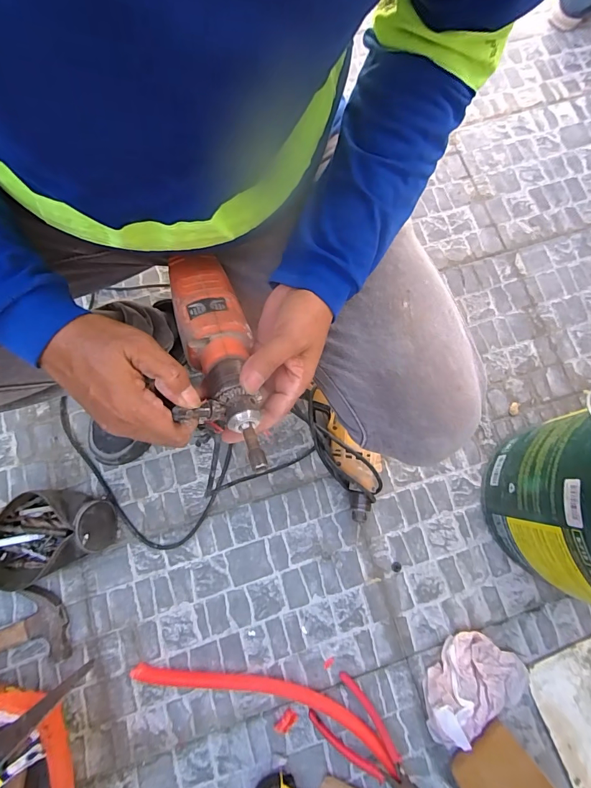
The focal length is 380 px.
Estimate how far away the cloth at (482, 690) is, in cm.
57.7
